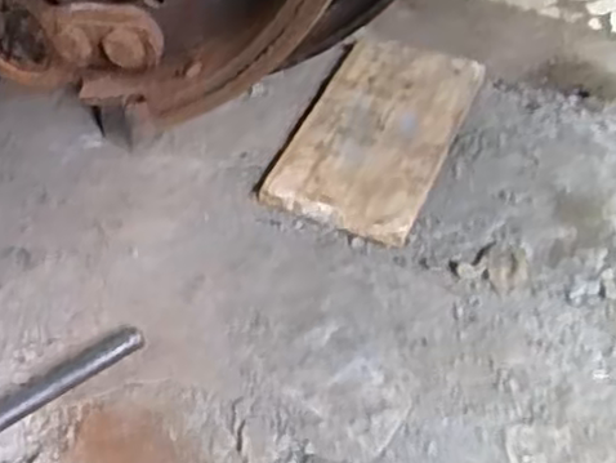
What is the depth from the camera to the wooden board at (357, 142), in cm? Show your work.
Edges: (416, 47), (330, 228)
Physical size across the line of sight ≈ 14.3 cm
Size in the image = √((416 − 330)² + (228 − 47)²) = 200 px
Focal length ≈ 870 px
Depth = focal length × physical size ÷ size in the image = 870 × 14.3 ÷ 200 = 62.2 cm
